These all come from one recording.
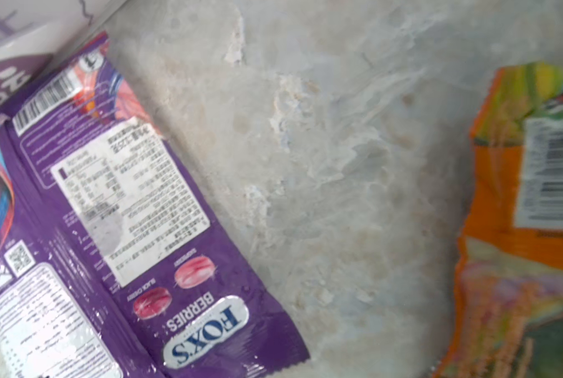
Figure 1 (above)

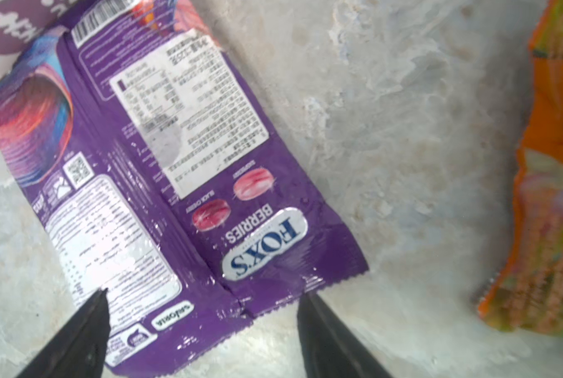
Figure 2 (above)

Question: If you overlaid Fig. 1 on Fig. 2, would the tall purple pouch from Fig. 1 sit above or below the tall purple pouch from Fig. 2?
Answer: Below.

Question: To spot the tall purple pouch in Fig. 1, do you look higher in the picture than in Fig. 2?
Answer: No.

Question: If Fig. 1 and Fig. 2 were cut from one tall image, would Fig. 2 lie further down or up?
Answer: Down.

